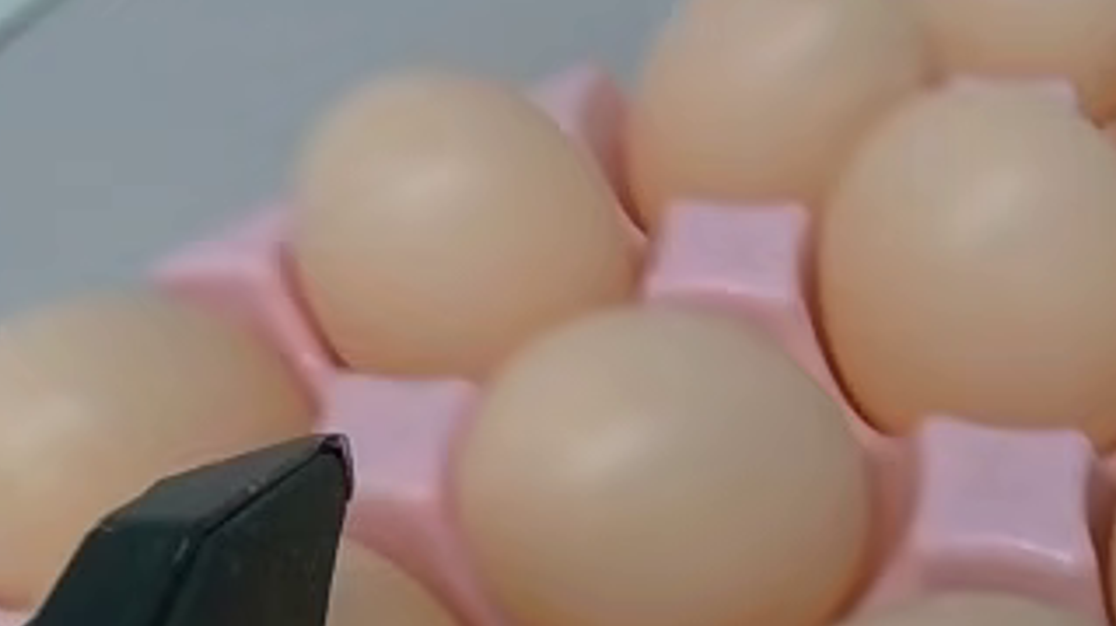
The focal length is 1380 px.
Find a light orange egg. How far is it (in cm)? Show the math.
Location: (456, 225)
Endpoints: (306, 294), (576, 146)
Apparent size = sqrt((576 - 306)^2 + (294 - 146)^2) = 308 px
Actual size: about 3.6 cm
Distance = focal length * actual size / apparent size = 1380 * 3.6 / 308 = 16.1 cm
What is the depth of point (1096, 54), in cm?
18.4
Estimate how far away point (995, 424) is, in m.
0.14
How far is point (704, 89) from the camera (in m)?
0.17
